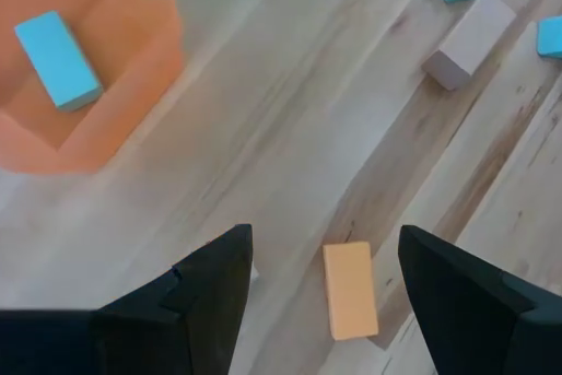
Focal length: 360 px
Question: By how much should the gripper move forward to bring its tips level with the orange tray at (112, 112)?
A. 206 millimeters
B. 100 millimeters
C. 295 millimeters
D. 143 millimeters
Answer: B.

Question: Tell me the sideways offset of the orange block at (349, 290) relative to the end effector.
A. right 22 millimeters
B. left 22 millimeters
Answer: A.

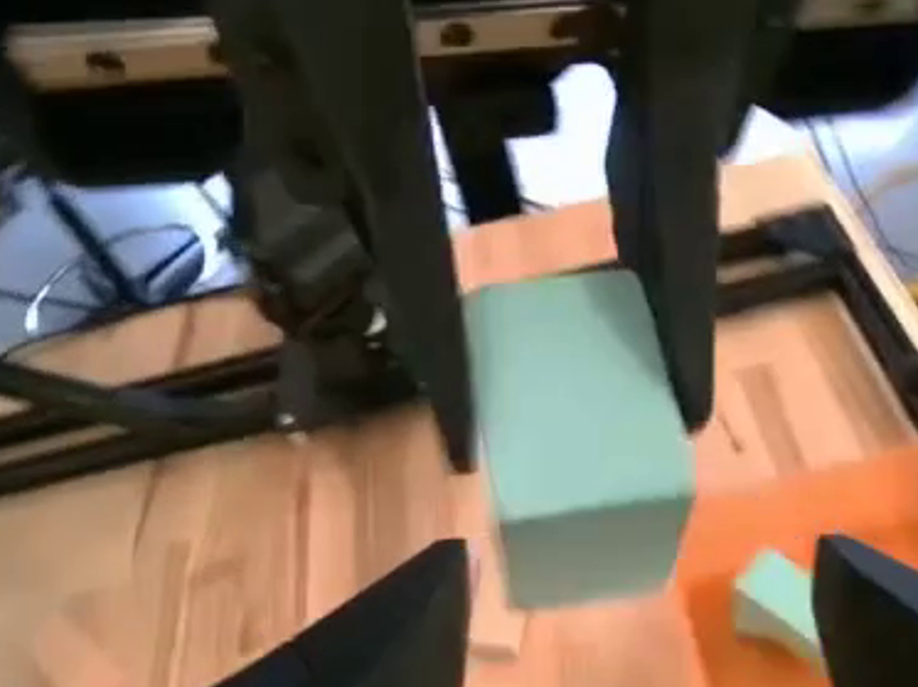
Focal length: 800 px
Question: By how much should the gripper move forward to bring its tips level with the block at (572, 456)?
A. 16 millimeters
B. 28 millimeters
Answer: A.

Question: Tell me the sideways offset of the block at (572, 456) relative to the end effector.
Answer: Left 11 millimeters.

